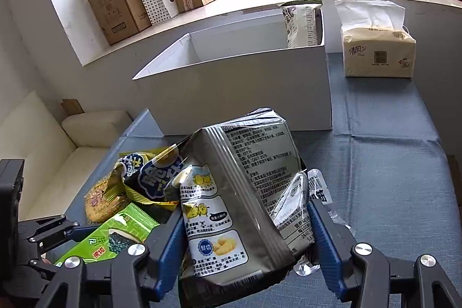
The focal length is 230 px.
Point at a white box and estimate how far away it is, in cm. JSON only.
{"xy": [215, 74], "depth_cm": 28.4}
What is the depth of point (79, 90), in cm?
91.3
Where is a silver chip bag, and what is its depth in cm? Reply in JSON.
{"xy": [240, 165], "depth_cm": 11.2}
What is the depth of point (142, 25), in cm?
81.0
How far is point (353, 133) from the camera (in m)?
0.28
